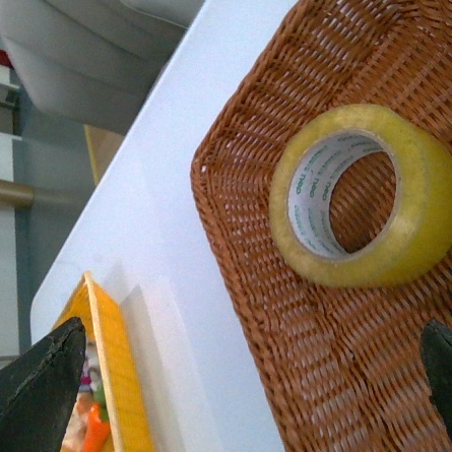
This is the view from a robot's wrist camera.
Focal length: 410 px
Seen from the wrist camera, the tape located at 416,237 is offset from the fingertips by 3.7 in to the right.
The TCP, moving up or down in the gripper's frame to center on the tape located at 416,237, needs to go 1.4 in down.
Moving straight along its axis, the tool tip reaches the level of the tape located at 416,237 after 4.2 in.
